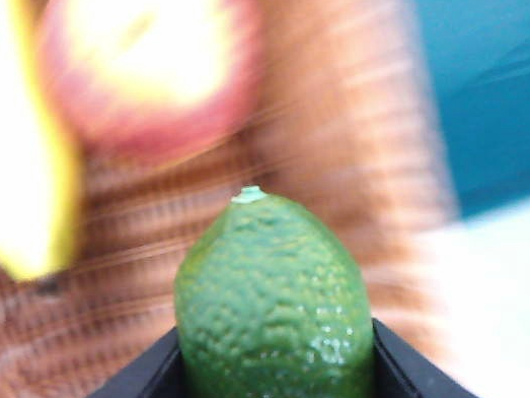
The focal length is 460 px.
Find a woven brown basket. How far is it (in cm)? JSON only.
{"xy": [355, 173], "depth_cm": 15.1}
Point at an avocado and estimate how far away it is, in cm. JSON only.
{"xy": [274, 334], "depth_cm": 8.7}
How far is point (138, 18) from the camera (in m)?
0.132
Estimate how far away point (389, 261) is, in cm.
14.6
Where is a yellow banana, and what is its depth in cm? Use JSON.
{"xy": [15, 173], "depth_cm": 15.5}
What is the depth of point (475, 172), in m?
0.226
